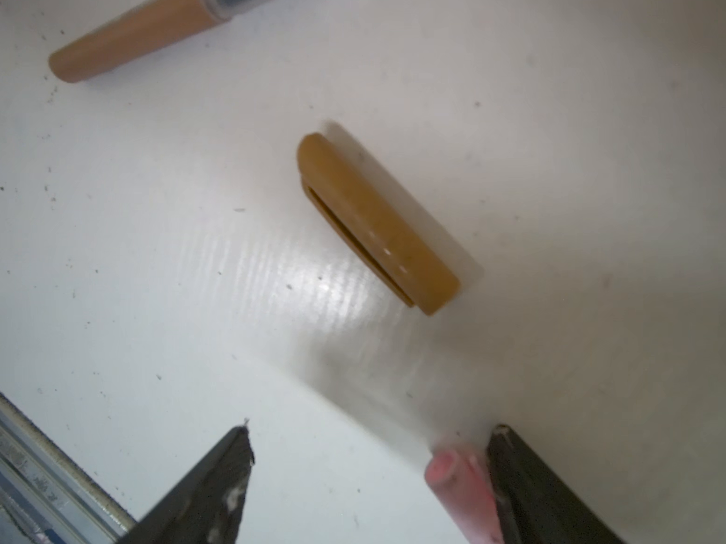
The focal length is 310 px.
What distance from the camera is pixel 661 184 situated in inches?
2.81

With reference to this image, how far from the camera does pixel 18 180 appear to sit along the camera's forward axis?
153mm

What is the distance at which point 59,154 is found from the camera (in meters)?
0.139

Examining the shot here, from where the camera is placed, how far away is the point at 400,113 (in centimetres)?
8.7

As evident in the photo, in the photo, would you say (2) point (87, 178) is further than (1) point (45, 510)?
No

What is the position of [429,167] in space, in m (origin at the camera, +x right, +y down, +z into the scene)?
(0.019, -0.028, 0.088)

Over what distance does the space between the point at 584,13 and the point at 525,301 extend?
0.065 m

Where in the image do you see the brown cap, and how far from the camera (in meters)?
(376,221), 0.087 meters

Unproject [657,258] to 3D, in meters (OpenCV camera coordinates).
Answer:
(0.071, -0.003, 0.075)

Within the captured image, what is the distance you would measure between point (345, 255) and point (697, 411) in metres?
0.100

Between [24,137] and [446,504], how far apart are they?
225 mm

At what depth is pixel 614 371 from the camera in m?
0.083

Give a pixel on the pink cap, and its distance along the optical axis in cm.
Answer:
(456, 483), 9.6 cm

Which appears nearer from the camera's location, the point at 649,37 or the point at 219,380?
the point at 649,37

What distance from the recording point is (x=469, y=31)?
77 mm

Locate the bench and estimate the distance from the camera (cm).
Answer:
(591, 139), 7.4 cm

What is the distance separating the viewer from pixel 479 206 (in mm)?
86

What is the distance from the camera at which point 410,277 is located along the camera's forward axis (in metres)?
0.086

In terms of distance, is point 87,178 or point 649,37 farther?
point 87,178

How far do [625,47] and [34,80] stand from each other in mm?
212
